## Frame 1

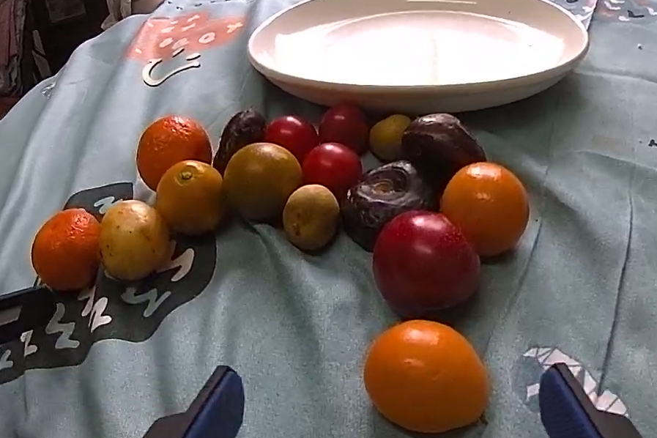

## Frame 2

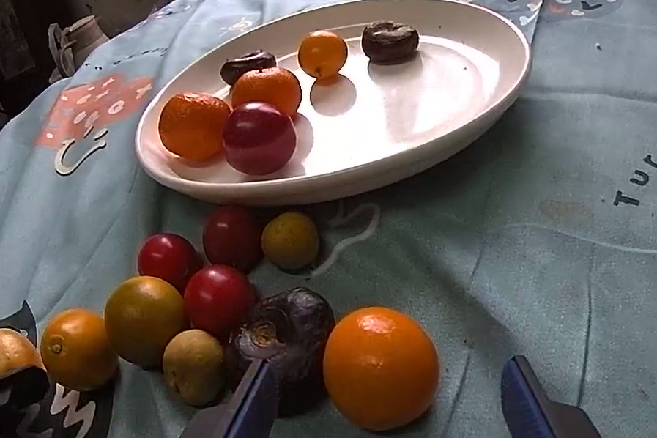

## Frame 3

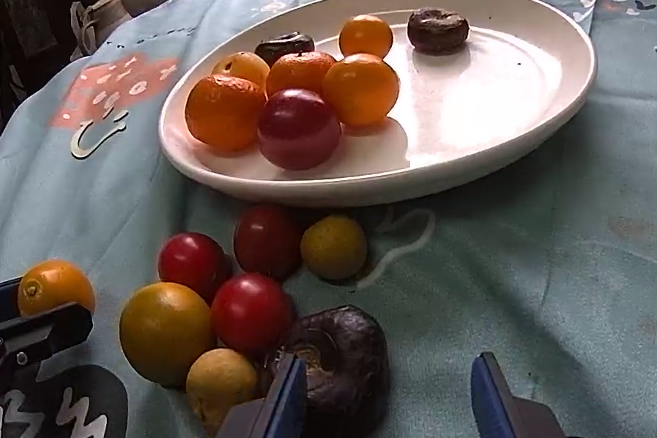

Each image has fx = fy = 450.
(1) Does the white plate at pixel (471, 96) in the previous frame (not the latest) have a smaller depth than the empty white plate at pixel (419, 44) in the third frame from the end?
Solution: Yes
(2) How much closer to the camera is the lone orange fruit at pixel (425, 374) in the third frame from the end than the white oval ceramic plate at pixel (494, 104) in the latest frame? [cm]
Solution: 10.3 cm
